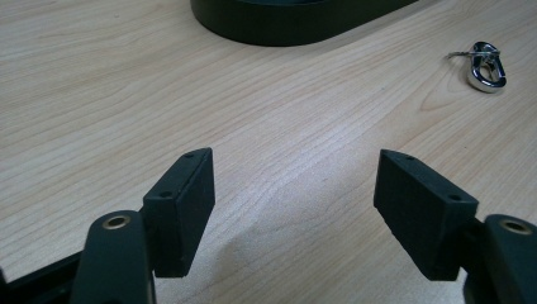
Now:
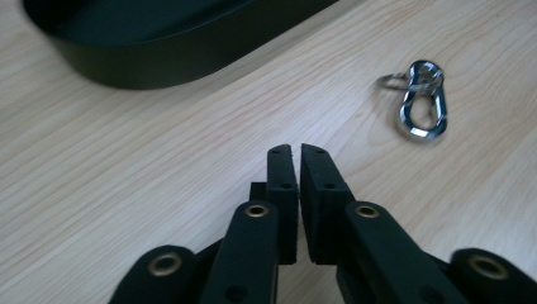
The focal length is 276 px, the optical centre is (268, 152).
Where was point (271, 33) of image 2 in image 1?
[362, 19]
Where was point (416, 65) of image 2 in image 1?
[478, 44]
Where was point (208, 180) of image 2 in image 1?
[336, 102]
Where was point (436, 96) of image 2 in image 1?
[495, 64]
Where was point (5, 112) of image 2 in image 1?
[163, 51]
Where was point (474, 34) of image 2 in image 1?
[513, 34]
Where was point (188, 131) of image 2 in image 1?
[312, 73]
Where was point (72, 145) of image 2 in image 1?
[224, 74]
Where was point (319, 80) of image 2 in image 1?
[404, 52]
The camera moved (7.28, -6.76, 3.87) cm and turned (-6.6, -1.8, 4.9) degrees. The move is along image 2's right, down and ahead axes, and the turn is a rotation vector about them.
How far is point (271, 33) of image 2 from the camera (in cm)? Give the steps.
Match in image 1: (362, 19)
Lens distortion: small
Without the rotation = (362, 19) rotated by (6.6, 1.8, -4.9) degrees = (364, -33)
Disparity in x = 364 - 271 = 93 px
Pixels from centre = 364 - 268 = 96 px
Depth = (focal length * move right - pixels from centre * move ahead) / disparity = (276 * 7.28 - 96 * 3.87) / 93 = (2009.28 - 371.52) / 93 = 1637.76 / 93 = 17.6 cm
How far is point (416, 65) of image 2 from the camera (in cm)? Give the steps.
Match in image 1: (478, 44)
Lens distortion: small
Without the rotation = (478, 44) rotated by (6.6, 1.8, -4.9) degrees = (493, -18)
Disparity in y = -18 - 65 = -83 px
Pixels from centre = -18 - 152 = -170 px
Depth = (focal length * move down - pixels from centre * move ahead) / disparity = (276 * (-6.76) - (-170) * 3.87) / (-83) = (-1865.76 - (-657.9)) / (-83) = -1207.86 / (-83) = 14.6 cm
